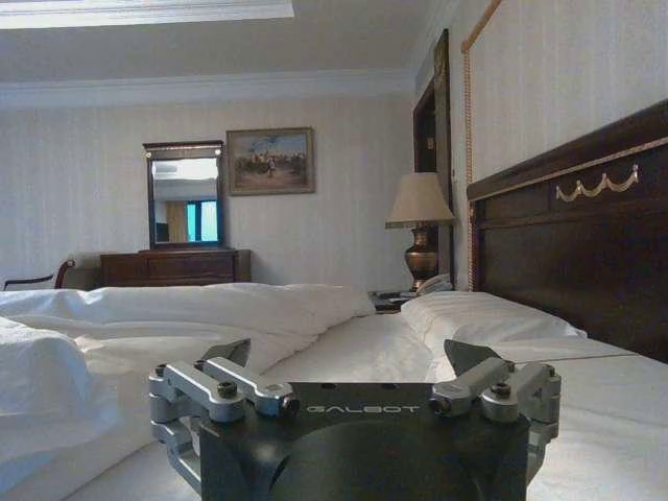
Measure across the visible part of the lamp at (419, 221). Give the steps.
Real size ≈ 57.9 cm
Endpoints: (401, 177), (437, 265)
Apparent size = √((437 − 401)² + (265 − 177)²) = 95 px
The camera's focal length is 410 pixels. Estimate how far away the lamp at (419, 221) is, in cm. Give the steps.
Depth = focal length × real size ÷ apparent size = 410 × 57.9 ÷ 95 = 249.9 cm
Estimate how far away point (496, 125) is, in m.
1.827
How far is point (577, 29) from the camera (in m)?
1.188
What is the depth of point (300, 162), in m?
3.776
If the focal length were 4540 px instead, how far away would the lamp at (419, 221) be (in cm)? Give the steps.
Depth = focal length × real size ÷ apparent size = 4540 × 57.9 ÷ 95 = 2767.0 cm
